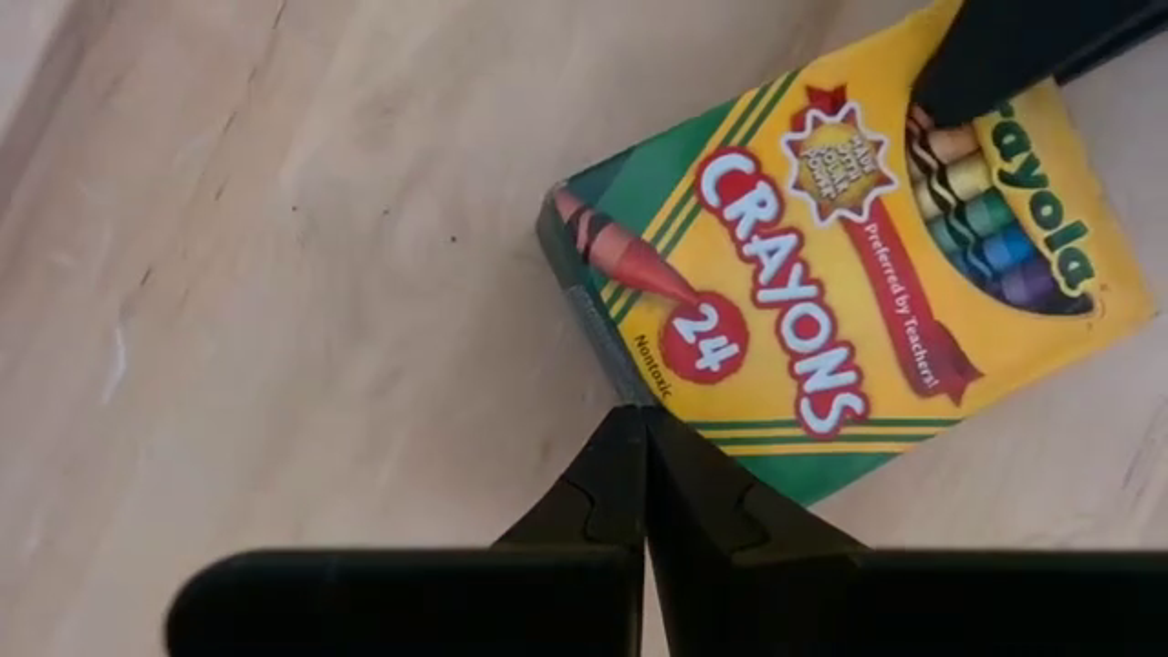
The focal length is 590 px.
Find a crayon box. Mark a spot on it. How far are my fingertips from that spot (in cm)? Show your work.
Where the fingertips would meet: pixel (643, 437), depth ~ 11.0 cm
Crayon box: pixel (836, 265), depth ~ 10.3 cm
Ahead = object depth - fingertip depth = 10.3 - 11.0 = -0.7 cm
Right of the fingertips ~ 3.3 cm
Down from the fingertips ~ -3.1 cm
Distance = sqrt(ahead**2 + right**2 + down**2) = sqrt((-0.7)**2 + 3.3**2 + (-3.1)**2) = 4.6 cm
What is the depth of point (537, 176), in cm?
12.9
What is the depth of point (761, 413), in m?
0.103
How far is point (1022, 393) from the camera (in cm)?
15.3
